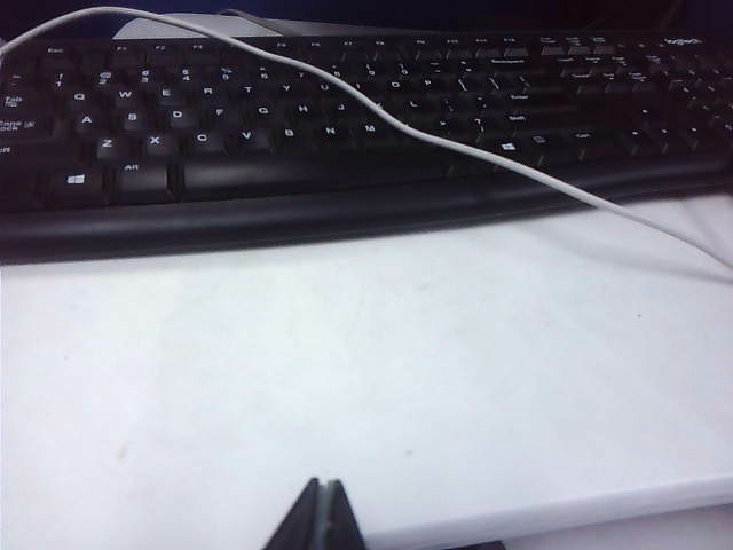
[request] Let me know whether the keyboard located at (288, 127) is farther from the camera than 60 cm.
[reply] no
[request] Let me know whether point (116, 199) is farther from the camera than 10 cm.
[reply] yes
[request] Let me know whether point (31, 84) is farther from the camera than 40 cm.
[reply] no
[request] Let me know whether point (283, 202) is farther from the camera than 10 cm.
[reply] yes
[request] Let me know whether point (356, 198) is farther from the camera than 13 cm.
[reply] yes
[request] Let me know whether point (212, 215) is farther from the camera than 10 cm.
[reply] yes
